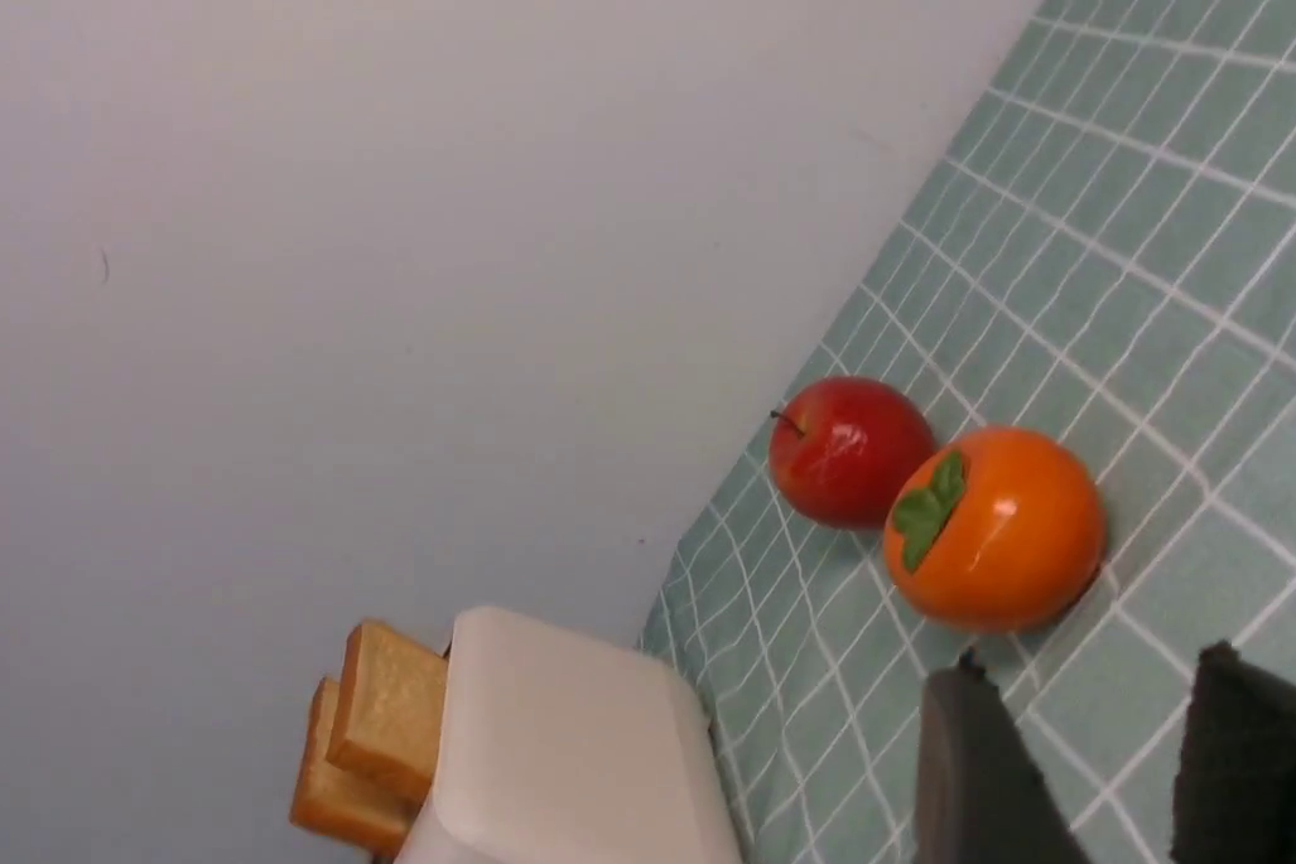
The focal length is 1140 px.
Operator: To grasp the persimmon, what opening width is needed, in millimeters? No need to be exact.
Robot: 81 millimetres.
Operator: If I'm looking through this camera, how far away is the persimmon, in millimeters? No need to be exact.
Robot: 409 millimetres.
